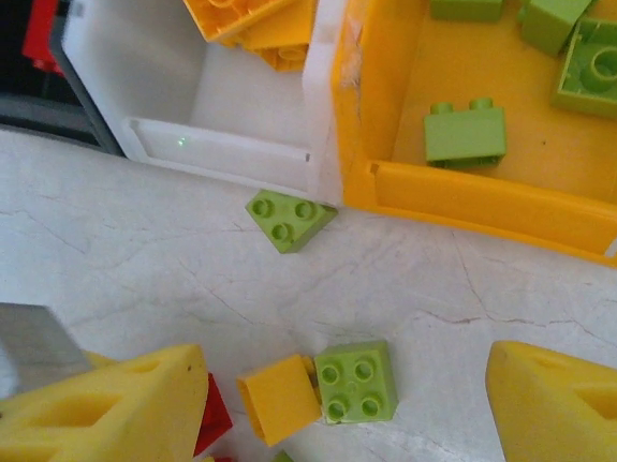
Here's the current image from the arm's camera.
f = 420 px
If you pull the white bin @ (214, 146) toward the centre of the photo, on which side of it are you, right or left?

right

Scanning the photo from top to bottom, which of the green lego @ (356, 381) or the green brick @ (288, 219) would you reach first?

the green brick

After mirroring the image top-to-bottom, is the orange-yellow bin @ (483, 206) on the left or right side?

right

